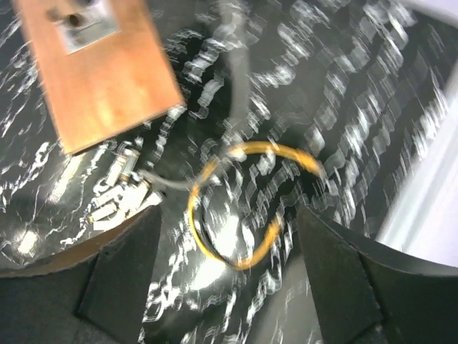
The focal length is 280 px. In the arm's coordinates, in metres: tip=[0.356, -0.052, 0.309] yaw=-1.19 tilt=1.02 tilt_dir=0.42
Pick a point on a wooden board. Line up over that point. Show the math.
Wooden board: pixel (117, 84)
Where the gripper would land: (246, 215)
Error right in the image ≈ -0.219 m
Error up in the image ≈ 0.228 m
Image right, in the arm's axes = (cos(yaw), sin(yaw)) = (cos(-1.19), sin(-1.19)) = (0.372, -0.928)
Image up, in the arm's axes = (-sin(yaw), cos(yaw)) = (0.928, 0.372)
Move = error right × image right + error up × image up = -0.219 × (0.372, -0.928) + 0.228 × (0.928, 0.372) = (0.130, 0.288) m
New position = tip + move = (0.356, -0.052) + (0.130, 0.288) = (0.486, 0.236) m
Length of the move = √(0.130² + 0.288²) = 0.316 m
Lined up before moving (within 0.02 m)? 0.316 ≥ 0.02, so no
